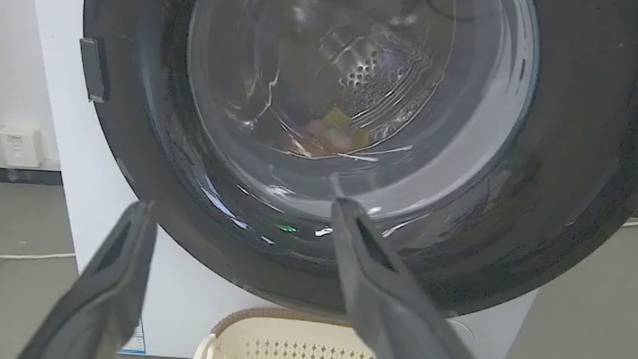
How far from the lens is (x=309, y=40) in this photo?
1.566 ft

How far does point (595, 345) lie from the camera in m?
0.835

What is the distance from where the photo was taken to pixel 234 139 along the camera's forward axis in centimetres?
50.7

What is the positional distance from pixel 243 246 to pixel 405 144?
0.725ft

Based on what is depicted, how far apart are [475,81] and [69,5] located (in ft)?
1.373

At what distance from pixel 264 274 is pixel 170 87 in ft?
0.777

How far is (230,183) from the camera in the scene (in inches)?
19.45

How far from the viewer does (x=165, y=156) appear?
0.455 meters

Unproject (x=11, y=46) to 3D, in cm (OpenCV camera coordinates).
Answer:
(-71.7, -31.5, 93.3)

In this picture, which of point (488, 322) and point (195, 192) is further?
point (488, 322)

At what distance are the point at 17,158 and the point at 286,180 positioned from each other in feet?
2.961

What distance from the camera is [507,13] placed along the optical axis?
44.2 cm

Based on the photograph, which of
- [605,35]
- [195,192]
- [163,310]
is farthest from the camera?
[163,310]

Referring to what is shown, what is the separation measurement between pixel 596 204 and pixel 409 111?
19.8cm

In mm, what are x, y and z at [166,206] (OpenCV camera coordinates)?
(-171, 31, 476)

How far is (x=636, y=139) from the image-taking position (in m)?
0.400

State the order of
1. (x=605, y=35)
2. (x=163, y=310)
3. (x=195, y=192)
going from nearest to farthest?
(x=605, y=35)
(x=195, y=192)
(x=163, y=310)

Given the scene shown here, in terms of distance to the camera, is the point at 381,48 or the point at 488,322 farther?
the point at 488,322

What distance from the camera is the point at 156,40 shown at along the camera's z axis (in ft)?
1.376

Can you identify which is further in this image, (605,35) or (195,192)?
(195,192)

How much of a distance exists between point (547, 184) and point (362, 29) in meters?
0.237

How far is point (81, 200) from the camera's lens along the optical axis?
50.0cm

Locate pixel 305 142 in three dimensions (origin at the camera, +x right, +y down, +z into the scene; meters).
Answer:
(-0.017, -0.043, 0.529)
